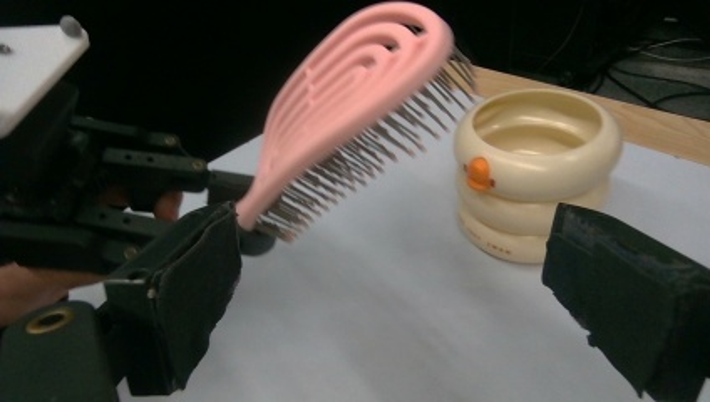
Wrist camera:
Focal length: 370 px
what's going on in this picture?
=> a robot gripper is holding a pink hairbrush above a pale table, with a cream ringed container nearby and another gripper's dark jaws in the foreground.
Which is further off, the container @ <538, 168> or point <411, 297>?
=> point <411, 297>
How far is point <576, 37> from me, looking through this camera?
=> 52.3 in
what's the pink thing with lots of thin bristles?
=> it's a hairbrush.
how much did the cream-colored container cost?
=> i can't tell its price from the photo.
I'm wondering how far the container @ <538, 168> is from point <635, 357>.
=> 6.4 in
